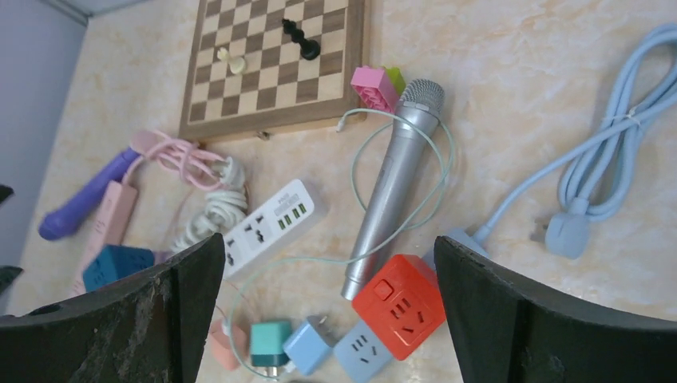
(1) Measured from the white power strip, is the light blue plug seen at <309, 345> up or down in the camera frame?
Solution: down
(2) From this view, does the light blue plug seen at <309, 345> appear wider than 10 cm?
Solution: nope
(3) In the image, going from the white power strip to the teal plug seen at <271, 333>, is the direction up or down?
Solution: down
